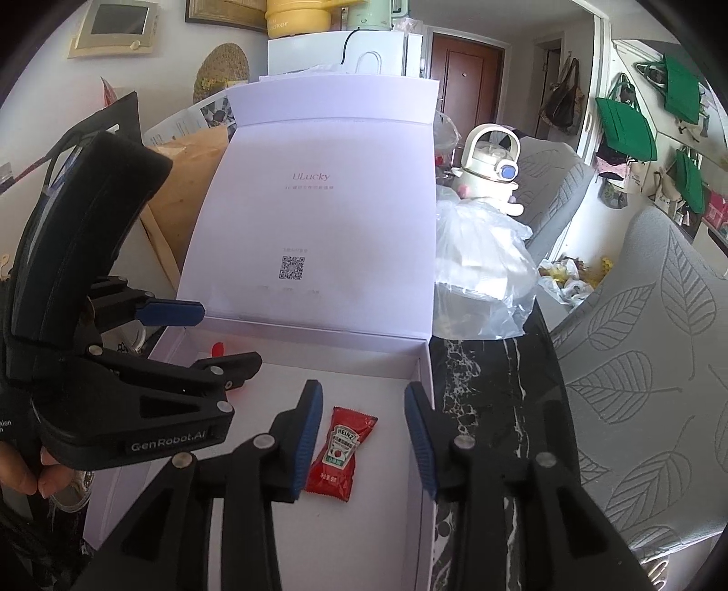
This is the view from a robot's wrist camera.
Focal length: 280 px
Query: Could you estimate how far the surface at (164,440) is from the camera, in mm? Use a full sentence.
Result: The depth of the surface at (164,440) is 74 mm.
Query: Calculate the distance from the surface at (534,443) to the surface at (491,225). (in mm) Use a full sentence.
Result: The vector from the surface at (534,443) to the surface at (491,225) has a length of 207 mm.
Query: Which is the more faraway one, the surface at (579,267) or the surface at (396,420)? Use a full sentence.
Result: In this photo, of the surface at (579,267) and the surface at (396,420), the more distant one is the surface at (579,267).
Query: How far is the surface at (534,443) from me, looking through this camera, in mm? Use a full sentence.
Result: The camera is separated from the surface at (534,443) by 197 mm.
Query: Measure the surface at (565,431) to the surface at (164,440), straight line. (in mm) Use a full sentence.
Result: The distance from the surface at (565,431) to the surface at (164,440) is 305 mm.
